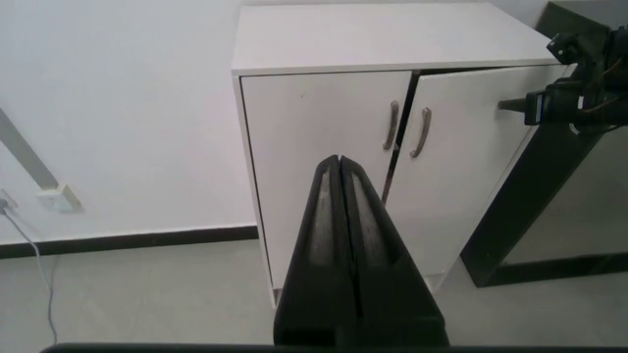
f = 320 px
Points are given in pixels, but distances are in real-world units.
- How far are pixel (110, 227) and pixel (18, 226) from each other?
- As the crow flies, pixel (110, 227) to pixel (18, 226) is 29.3 cm.
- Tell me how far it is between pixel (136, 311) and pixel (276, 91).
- Taking depth into account, pixel (136, 311) and pixel (276, 91) are 101.6 cm apart.
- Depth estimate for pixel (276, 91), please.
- Pixel (276, 91) lies at roughly 50.9 cm from the camera.
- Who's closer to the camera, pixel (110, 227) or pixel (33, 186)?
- Of pixel (110, 227) and pixel (33, 186), the lower depth value goes to pixel (33, 186).
